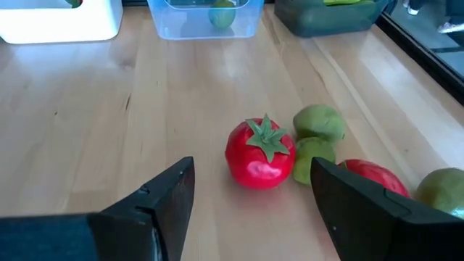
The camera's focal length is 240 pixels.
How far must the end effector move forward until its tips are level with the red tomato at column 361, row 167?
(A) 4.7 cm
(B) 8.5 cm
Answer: B
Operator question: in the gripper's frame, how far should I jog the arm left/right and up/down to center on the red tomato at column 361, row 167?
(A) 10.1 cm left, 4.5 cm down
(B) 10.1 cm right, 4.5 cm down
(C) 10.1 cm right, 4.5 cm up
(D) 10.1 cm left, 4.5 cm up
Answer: B
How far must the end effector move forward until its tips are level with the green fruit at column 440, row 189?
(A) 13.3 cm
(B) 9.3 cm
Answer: B
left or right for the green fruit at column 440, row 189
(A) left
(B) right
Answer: B
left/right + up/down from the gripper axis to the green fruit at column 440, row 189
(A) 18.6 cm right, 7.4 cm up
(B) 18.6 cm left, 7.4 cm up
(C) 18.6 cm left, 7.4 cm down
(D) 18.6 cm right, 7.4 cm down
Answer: D
